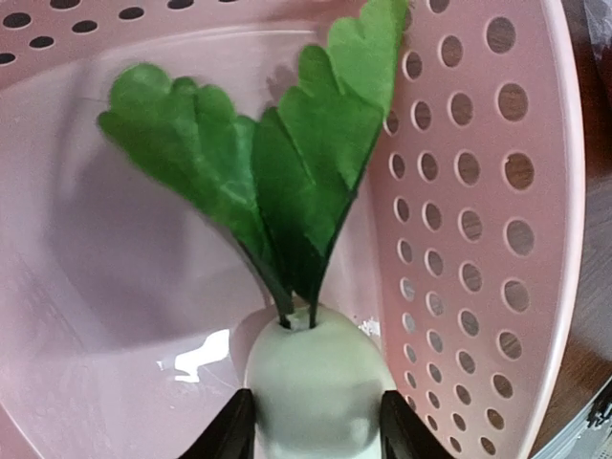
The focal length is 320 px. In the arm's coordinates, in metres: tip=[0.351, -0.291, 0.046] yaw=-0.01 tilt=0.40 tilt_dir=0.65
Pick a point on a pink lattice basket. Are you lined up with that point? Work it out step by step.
Pink lattice basket: pixel (128, 334)
Spot straight below the gripper: (317, 406)
Gap right in the image ≈ -0.063 m
Gap up in the image ≈ 0.014 m
Image right, in the arm's axes = (cos(yaw), sin(yaw)) = (cos(-0.01), sin(-0.01)) = (1.000, -0.010)
Image up, in the arm's axes = (-sin(yaw), cos(yaw)) = (0.010, 1.000)
Move = gap right × image right + gap up × image up = -0.063 × (1.000, -0.010) + 0.014 × (0.010, 1.000) = (-0.063, 0.015) m
New position = tip + move = (0.351, -0.291) + (-0.063, 0.015) = (0.288, -0.276) m
Length of the move = √((-0.063)² + 0.015²) = 0.065 m
Lined up (within 0.02 m)? 0.065 ≥ 0.02, so no
